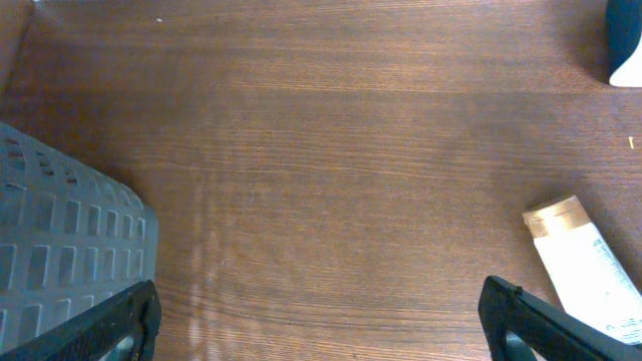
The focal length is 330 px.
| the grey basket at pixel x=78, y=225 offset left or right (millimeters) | left by 184 |
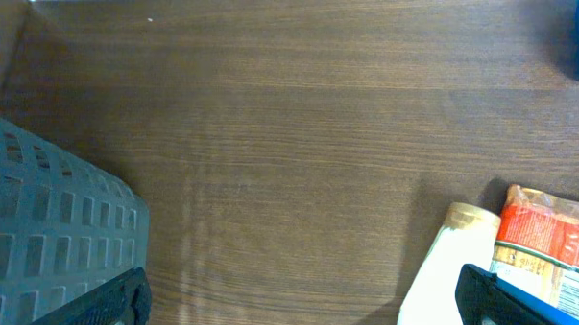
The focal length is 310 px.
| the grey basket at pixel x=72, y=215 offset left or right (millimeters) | left by 187 |
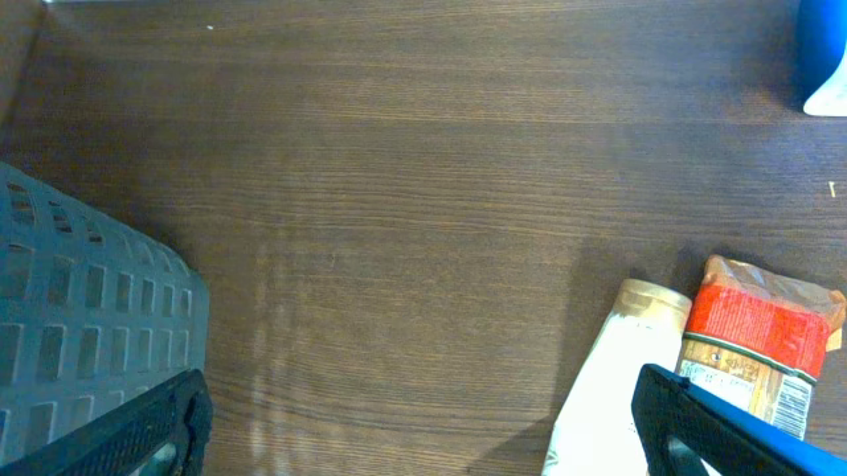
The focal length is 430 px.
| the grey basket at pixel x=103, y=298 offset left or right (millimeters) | left by 184 |
